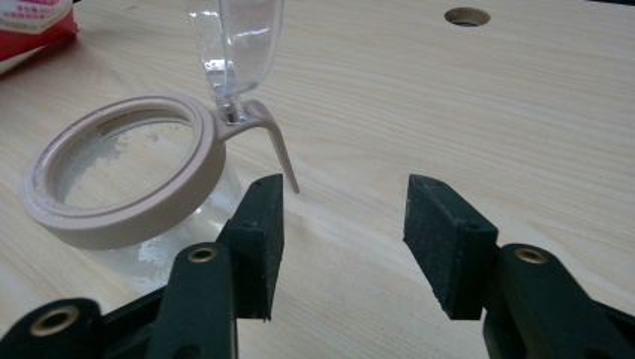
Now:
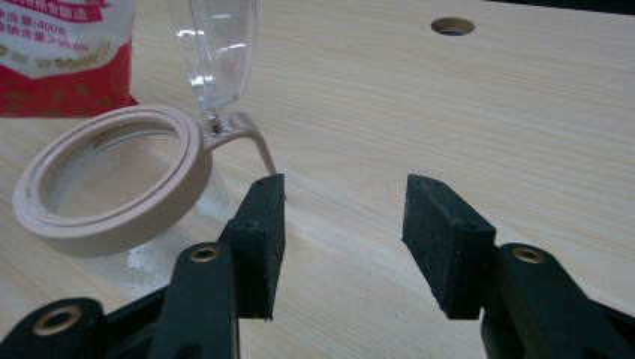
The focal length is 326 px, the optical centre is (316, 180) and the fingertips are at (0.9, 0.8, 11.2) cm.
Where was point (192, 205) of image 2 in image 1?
[205, 198]
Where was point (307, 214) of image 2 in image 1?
[319, 208]
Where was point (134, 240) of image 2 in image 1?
[145, 232]
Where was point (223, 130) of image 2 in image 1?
[238, 119]
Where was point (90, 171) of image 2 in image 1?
[98, 160]
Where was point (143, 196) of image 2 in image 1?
[153, 189]
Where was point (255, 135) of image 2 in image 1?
[271, 124]
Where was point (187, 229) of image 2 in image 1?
[200, 222]
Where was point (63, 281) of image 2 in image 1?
[69, 272]
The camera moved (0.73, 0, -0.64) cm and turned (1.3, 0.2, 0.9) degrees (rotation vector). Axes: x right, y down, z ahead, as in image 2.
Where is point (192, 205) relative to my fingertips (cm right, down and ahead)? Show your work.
In image 1: (205, 198)
Lens distortion: small
With the camera's turn undone = (205, 198) rotated by (-1.3, -0.2, -0.9) degrees = (204, 207)
Parallax in x = 204 − 192 = 12 px
Pixels from centre = 204 − 316 = -112 px
Depth = (focal length × move right − pixels from centre × move ahead) ÷ parallax = (326 × 0.73 − (-112) × (-0.64)) ÷ 12 = (237.98 − 71.68) ÷ 12 = 166.3 ÷ 12 = 13.9 cm
Right of the camera = (x − centre x) × depth ÷ focal length = (192 − 316) × 13.9 ÷ 326 = -5.3 cm
Down from the camera = (y − centre y) × depth ÷ focal length = (205 − 180) × 13.9 ÷ 326 = 1.1 cm
From the fingertips = (right, down, depth) − fingertips = (-5.3, 1.1, 13.9) − (0.9, 0.8, 11.2) = (-6.2, 0.3, 2.7) cm
Between the fingers? no
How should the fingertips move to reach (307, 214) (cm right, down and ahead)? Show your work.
In image 1: (319, 208)
Lens distortion: small
With the camera's turn undone = (319, 208) rotated by (-1.3, -0.2, -0.9) degrees = (318, 215)
Parallax in x = 318 − 307 = 11 px
Pixels from centre = 318 − 316 = 2 px
Depth = (focal length × move right − pixels from centre × move ahead) ÷ parallax = (326 × 0.73 − 2 × (-0.64)) ÷ 11 = (237.98 − (-1.28)) ÷ 11 = 239.26 ÷ 11 = 21.8 cm
Right of the camera = (x − centre x) × depth ÷ focal length = (307 − 316) × 21.8 ÷ 326 = -0.6 cm
Down from the camera = (y − centre y) × depth ÷ focal length = (214 − 180) × 21.8 ÷ 326 = 2.3 cm
From the fingertips = (right, down, depth) − fingertips = (-0.6, 2.3, 21.8) − (0.9, 0.8, 11.2) = (-1.5, 1.5, 10.6) cm
Between the fingers? no
